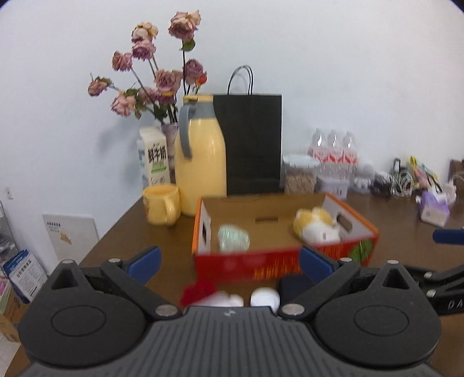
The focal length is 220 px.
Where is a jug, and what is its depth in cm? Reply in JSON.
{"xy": [199, 144], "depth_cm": 51.0}
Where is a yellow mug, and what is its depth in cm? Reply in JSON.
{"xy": [161, 202], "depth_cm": 49.8}
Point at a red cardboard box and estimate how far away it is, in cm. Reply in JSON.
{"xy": [266, 216], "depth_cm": 53.7}
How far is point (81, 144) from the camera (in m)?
0.762
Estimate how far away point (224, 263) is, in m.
0.302
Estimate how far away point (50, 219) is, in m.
0.891
